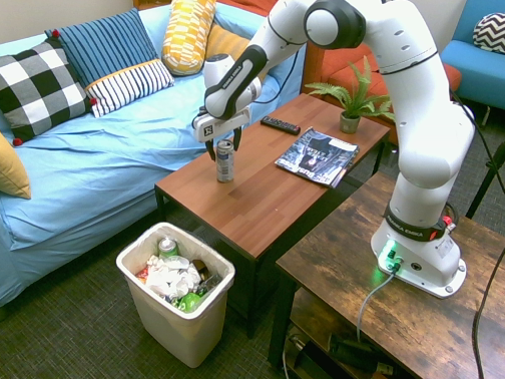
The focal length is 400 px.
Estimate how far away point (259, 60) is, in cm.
92.7
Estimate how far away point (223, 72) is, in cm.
111.7
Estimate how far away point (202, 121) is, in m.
1.189
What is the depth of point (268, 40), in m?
0.917
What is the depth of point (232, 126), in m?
1.268
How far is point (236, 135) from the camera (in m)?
1.307
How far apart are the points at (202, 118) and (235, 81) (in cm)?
25.0
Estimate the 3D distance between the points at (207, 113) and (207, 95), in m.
0.155
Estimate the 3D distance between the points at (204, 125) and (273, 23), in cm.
40.8
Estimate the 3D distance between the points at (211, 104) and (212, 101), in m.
0.009
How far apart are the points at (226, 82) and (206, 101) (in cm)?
9.1
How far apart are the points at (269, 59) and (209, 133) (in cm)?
37.4
